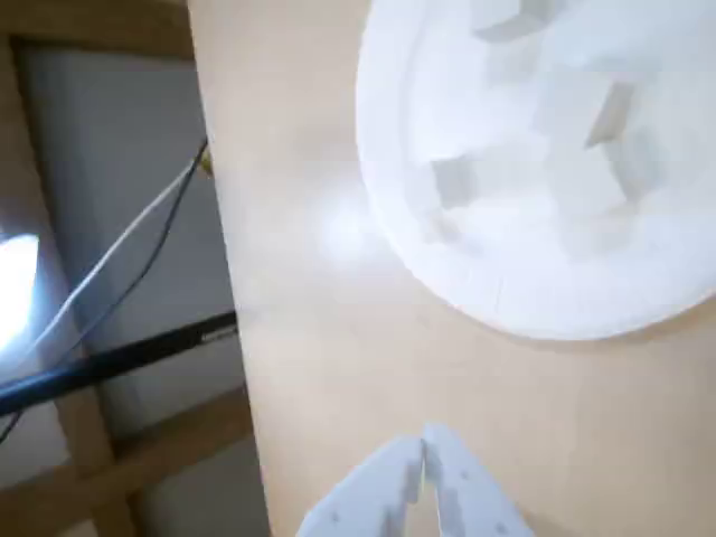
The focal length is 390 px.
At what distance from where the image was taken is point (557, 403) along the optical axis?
0.182 m

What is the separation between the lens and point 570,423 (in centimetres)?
18.0

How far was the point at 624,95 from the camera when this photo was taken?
136 millimetres

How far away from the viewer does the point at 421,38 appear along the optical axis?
0.188 meters

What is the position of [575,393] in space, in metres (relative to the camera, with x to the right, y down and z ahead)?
(0.112, 0.045, 0.175)

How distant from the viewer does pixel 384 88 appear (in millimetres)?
207

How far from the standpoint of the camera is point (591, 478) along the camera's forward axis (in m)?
0.179

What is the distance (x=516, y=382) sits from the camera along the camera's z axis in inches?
7.68

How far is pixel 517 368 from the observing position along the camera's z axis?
7.59 inches

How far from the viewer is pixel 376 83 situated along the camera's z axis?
0.209 meters

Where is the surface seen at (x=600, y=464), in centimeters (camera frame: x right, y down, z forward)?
(12.3, 7.7, 17.4)
